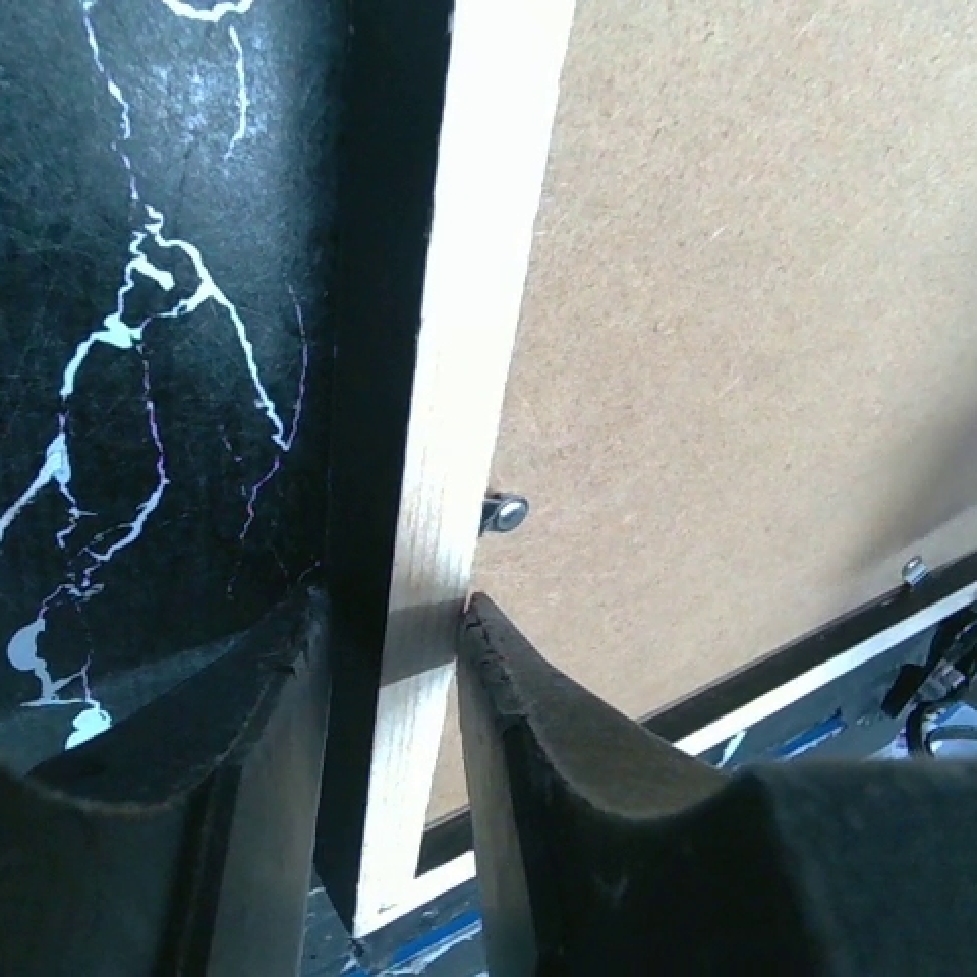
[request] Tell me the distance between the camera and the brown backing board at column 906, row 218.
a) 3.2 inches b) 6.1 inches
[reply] b) 6.1 inches
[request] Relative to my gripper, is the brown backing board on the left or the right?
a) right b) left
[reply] a) right
